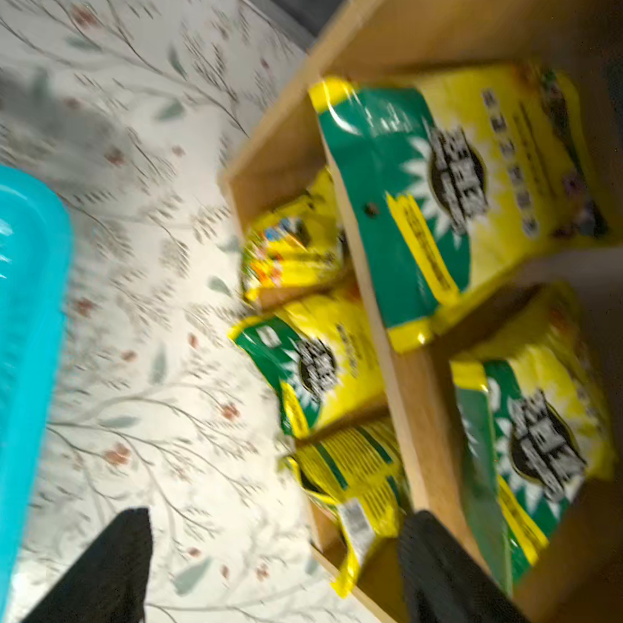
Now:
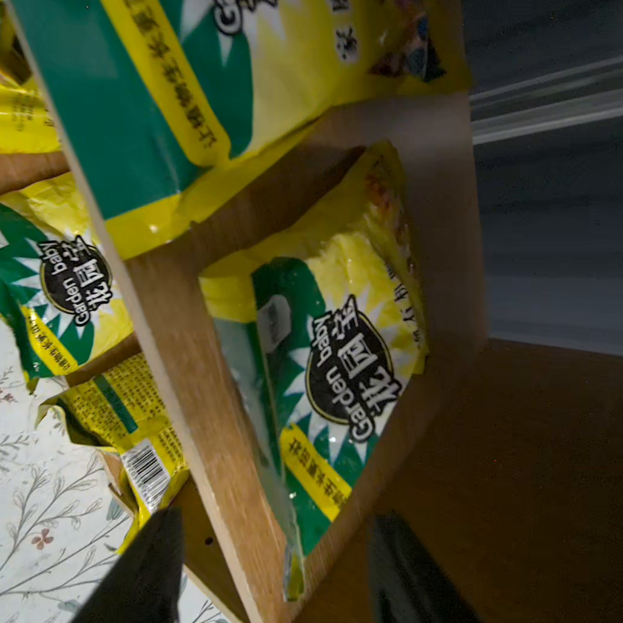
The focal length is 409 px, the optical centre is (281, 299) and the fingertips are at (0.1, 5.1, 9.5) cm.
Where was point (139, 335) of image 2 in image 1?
[390, 401]
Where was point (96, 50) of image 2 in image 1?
[394, 249]
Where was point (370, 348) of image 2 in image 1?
[557, 431]
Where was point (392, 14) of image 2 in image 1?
[562, 203]
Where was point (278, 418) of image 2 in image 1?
[494, 462]
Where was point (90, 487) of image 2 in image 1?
[296, 539]
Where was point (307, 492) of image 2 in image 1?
[511, 530]
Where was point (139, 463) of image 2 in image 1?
[351, 515]
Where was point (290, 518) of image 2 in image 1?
[502, 547]
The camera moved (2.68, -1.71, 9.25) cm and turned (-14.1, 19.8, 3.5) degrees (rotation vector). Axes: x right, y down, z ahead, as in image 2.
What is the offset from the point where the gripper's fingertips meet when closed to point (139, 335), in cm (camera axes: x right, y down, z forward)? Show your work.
In image 1: (390, 401)
Lens distortion: small
Corrected for the turn = (390, 401) rotated by (14.1, -19.8, -3.5) degrees = (247, 294)
Shift in x = 247 - 139 = 108 px
Pixels from centre = 247 - 281 = -34 px
Depth = (focal length × move right - pixels from centre × move ahead) / shift = (409 × 2.68 - (-34) × 9.25) / 108 = (1096.12 - (-314.5)) / 108 = 1410.62 / 108 = 13.1 cm
Right of the camera = (x - centre x) × depth / focal length = (139 - 281) × 13.1 / 409 = -4.5 cm
Down from the camera = (y - centre y) × depth / focal length = (335 - 299) × 13.1 / 409 = 1.2 cm
Offset = (right, down, depth) - fingertips = (-4.5, 1.2, 13.1) - (0.1, 5.1, 9.5) = (-4.6, -3.9, 3.6) cm
Is that point where the fingertips would close? no
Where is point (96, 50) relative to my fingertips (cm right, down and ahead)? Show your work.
In image 1: (394, 249)
Lens distortion: small
Corrected for the turn = (394, 249) rotated by (14.1, -19.8, -3.5) degrees = (245, 141)
Shift in x = 245 - 96 = 149 px
Pixels from centre = 245 - 281 = -36 px
Depth = (focal length × move right - pixels from centre × move ahead) / shift = (409 × 2.68 - (-36) × 9.25) / 149 = (1096.12 - (-333)) / 149 = 1429.12 / 149 = 9.6 cm
Right of the camera ≈ -4.3 cm
Down from the camera ≈ -5.5 cm
Offset = (right, down, depth) - fingertips = (-4.3, -5.5, 9.6) - (0.1, 5.1, 9.5) = (-4.4, -10.6, 0.1) cm
Is that point where the fingertips would close? no
